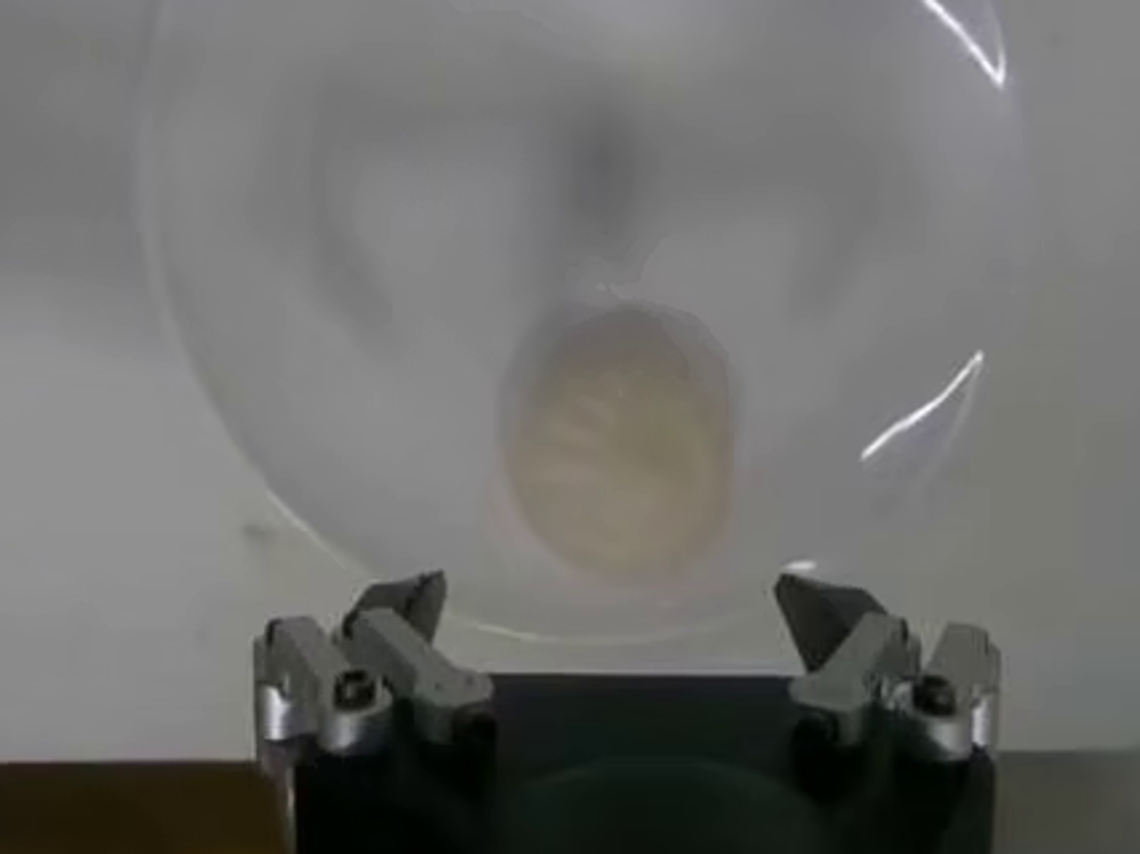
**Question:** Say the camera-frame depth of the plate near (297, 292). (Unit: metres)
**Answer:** Around 0.302 metres

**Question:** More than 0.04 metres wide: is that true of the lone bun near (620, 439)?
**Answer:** Yes

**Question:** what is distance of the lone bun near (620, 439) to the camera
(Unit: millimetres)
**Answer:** Around 330 millimetres

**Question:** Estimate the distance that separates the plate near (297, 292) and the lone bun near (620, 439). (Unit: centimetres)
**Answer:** Around 12.8 centimetres

